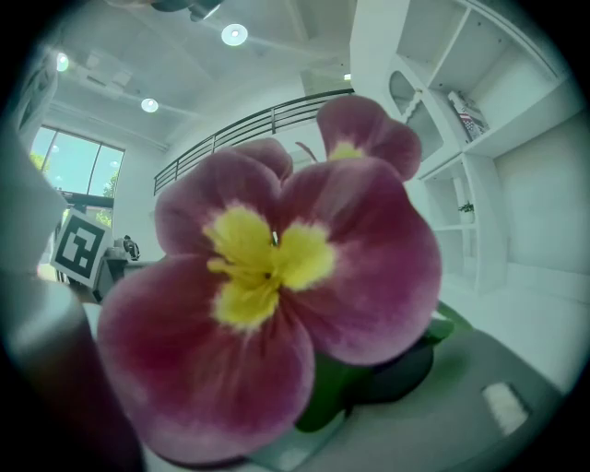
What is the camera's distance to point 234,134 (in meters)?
2.52

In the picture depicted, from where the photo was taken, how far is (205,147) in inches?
106.02

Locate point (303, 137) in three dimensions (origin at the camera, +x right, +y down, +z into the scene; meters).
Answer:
(0.122, -1.496, 1.914)

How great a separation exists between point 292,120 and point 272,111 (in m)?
0.56

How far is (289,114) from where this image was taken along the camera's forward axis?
2.17 meters

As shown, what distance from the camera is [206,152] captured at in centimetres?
268.9

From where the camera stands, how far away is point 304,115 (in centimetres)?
209.8

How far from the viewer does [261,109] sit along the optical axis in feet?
7.64

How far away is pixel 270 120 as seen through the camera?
2.27 m

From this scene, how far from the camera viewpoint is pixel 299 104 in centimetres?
211.6

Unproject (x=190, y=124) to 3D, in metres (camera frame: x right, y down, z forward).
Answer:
(-3.017, -3.118, 2.783)
